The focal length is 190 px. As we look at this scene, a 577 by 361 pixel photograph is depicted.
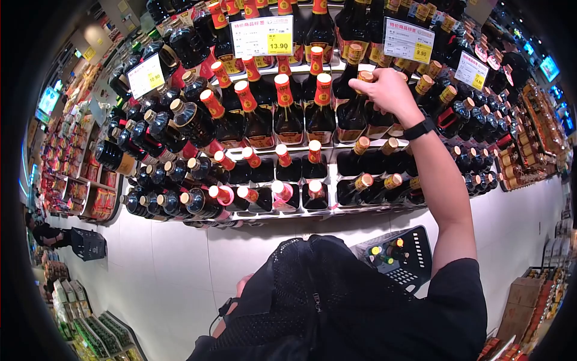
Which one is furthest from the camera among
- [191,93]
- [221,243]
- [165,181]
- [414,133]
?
[221,243]

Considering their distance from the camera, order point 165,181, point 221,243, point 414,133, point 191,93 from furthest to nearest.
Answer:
point 221,243, point 165,181, point 191,93, point 414,133

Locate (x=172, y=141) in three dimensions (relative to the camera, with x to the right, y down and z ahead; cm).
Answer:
(-41.3, -14.1, 46.6)

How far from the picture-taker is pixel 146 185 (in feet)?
1.81

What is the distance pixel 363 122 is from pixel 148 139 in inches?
26.46

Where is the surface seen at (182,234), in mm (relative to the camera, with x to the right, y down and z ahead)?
(-1204, 469, 1528)

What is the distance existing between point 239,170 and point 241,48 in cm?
39.3

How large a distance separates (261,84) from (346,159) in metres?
0.34

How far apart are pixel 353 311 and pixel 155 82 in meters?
0.71

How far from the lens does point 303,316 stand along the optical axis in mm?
219

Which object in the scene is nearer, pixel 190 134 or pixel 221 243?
pixel 190 134

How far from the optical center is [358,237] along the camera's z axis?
1413mm

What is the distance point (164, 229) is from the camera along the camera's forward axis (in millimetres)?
1538

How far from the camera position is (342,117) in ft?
1.55

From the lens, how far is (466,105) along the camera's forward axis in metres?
0.35

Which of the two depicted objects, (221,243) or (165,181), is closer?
(165,181)

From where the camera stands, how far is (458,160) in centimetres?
53.2

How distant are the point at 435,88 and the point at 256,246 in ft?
5.02

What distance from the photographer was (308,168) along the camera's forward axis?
62.6 centimetres

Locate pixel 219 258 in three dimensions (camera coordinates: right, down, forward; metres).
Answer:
(-0.761, 0.645, 1.462)

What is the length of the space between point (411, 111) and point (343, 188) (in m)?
0.33

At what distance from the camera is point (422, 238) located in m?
1.03

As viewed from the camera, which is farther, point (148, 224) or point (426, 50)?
point (148, 224)
